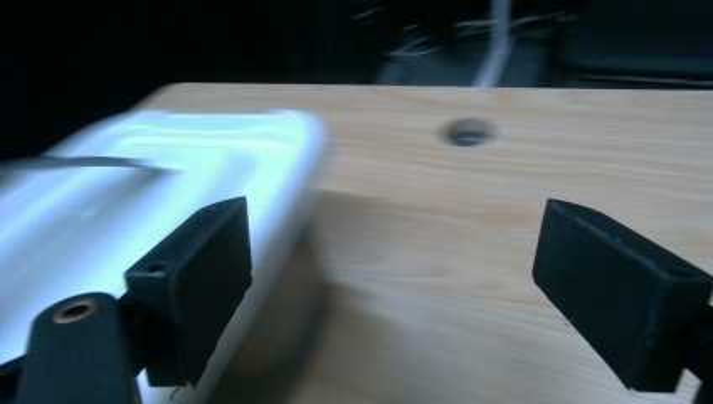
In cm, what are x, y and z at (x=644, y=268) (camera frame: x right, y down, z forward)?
(5.2, 1.2, 6.5)

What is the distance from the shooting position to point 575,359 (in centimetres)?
20.3

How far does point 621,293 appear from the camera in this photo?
70mm

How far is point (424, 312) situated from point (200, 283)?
197mm

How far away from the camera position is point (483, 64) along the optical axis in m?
1.67

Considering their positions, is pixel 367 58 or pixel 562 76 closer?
pixel 562 76

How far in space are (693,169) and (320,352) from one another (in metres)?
0.30

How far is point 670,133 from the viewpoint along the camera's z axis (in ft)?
0.99

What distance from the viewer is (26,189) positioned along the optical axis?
19.6cm

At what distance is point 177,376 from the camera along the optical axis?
0.07 metres

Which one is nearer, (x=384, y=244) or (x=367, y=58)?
(x=384, y=244)

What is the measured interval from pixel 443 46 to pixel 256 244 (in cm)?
200.9

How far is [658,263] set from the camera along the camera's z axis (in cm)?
6.5

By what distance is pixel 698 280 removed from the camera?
0.06 m

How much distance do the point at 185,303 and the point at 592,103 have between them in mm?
403

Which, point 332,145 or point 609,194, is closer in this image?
point 609,194

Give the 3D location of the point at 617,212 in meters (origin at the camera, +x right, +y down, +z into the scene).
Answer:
(0.189, 0.008, 0.262)

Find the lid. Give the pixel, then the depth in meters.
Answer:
[170, 187], 0.182 meters
